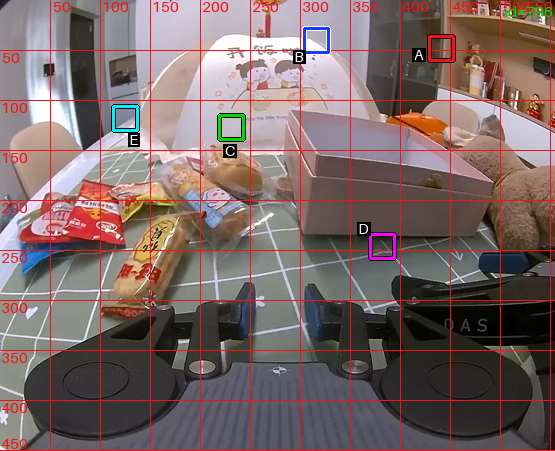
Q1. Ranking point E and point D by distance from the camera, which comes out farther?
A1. Point E.

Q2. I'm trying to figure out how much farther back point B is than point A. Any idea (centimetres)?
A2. Around 61 centimetres.

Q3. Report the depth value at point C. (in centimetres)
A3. Around 41 centimetres.

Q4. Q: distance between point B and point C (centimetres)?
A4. Around 179 centimetres.

